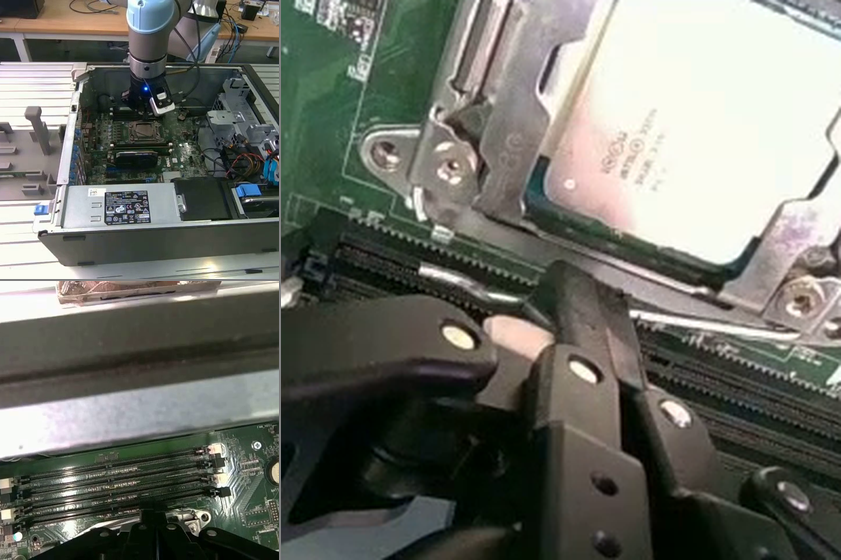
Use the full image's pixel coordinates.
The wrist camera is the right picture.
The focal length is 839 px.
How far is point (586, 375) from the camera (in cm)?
12.0
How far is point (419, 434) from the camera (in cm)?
10.4
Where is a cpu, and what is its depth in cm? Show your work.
Location: (710, 119)
Endpoints: (651, 242), (755, 2)
Apparent span = sqrt((755 - 651)^2 + (242 - 2)^2) = 262 px
Actual span: about 4.3 cm
Distance from the camera = focal length * actual span / apparent span = 839 * 4.3 / 262 = 13.8 cm
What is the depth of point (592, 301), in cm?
15.2
